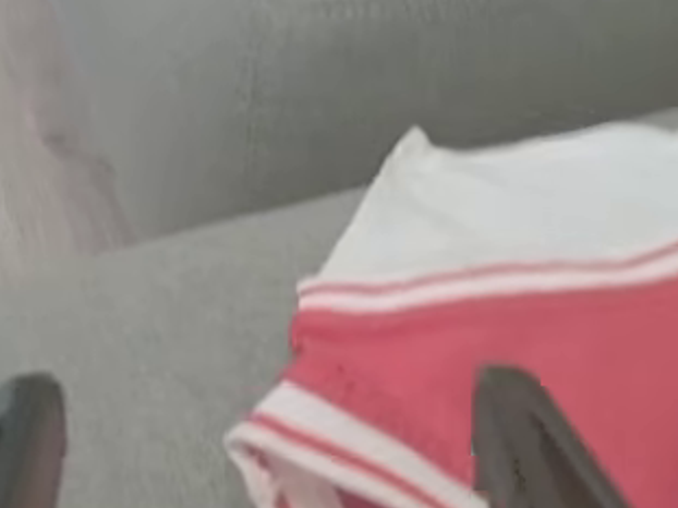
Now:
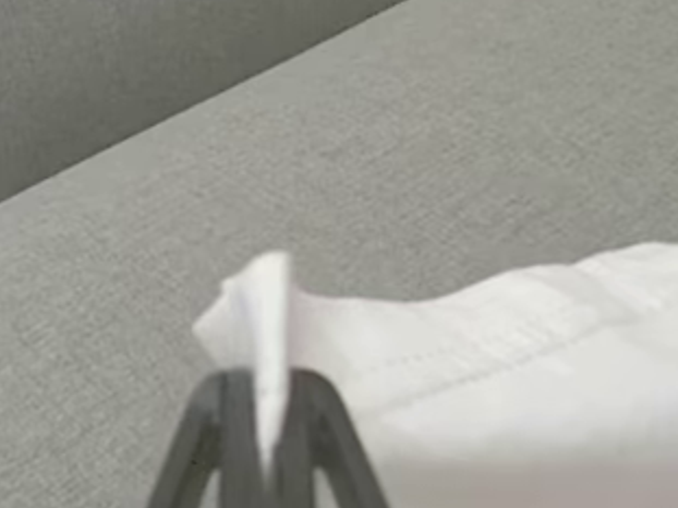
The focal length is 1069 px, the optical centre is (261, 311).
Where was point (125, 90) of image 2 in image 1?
[595, 103]
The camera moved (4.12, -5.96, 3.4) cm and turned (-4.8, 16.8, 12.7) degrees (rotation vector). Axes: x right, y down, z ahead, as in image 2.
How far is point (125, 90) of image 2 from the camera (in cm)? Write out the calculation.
Match in image 1: (595, 103)
Lens distortion: small
Corrected for the turn = (595, 103) rotated by (4.8, -16.8, -12.7) degrees = (215, -15)
Shift in y = -15 - 90 = -105 px
Pixels from centre = -15 - 311 = -326 px
Depth = (focal length * move down - pixels from centre * move ahead) / shift = (1069 * (-5.96) - (-326) * 3.4) / (-105) = (-6371.24 - (-1108.4)) / (-105) = -5262.84 / (-105) = 50.1 cm
